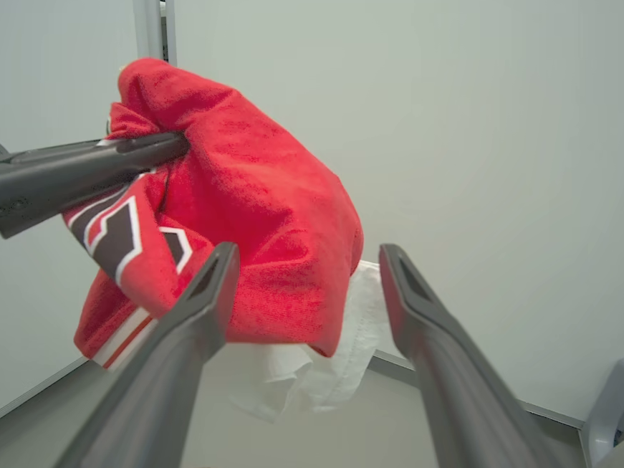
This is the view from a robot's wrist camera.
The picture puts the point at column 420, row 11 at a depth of 53.3 cm.
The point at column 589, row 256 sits 55.8 cm from the camera.
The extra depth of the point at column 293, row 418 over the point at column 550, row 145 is 15.3 cm.
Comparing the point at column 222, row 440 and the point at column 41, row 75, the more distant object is the point at column 222, row 440.
